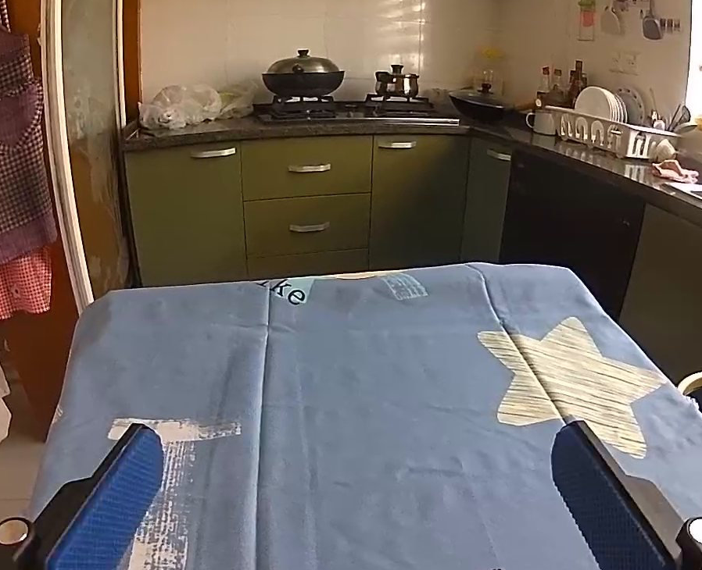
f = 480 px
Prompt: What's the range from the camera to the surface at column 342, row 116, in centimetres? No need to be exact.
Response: 172cm.

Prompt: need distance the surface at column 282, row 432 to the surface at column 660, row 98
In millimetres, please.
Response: 1754mm.

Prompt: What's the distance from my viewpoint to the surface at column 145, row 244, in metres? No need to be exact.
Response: 1.60m.

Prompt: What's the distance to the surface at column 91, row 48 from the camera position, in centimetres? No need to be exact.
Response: 113cm.

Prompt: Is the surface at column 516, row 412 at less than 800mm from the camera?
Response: Yes.

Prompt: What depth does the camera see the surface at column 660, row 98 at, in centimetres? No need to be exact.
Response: 139cm.

